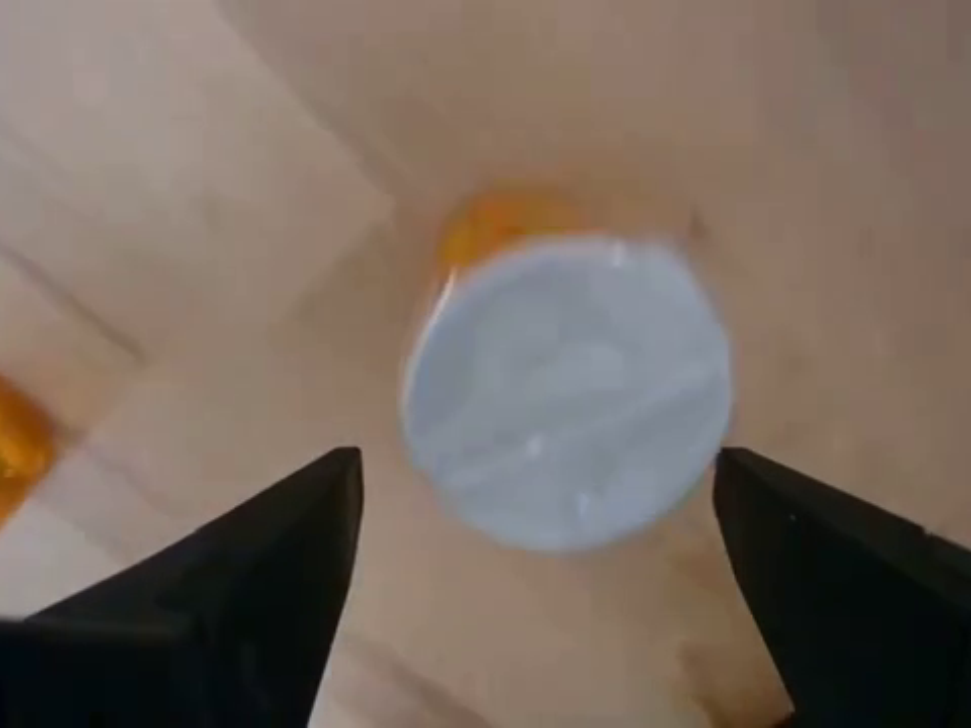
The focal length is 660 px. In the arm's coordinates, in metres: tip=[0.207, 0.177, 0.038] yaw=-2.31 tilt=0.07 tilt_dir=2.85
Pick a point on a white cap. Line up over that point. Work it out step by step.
White cap: at (567, 393)
Going straight down, the gripper lands at: (557, 477)
Gap right in the picture ≈ 0.000 m
Gap up in the picture ≈ 0.021 m
Picture right, in the arm's axes = (cos(yaw), sin(yaw)) = (cos(-2.31), sin(-2.31)) = (-0.674, -0.739)
Picture up, in the arm's axes = (-sin(yaw), cos(yaw)) = (0.739, -0.674)
Move = gap right * picture right + gap up * picture up = 0.000 * (-0.674, -0.739) + 0.021 * (0.739, -0.674) = (0.016, -0.014) m
New position = tip + move = (0.207, 0.177) + (0.016, -0.014) = (0.223, 0.163) m
Length of the move = sqrt(0.016^2 + (-0.014)^2) = 0.021 m
Lined up already (within 0.02 m)? 0.021 >= 0.02, so no
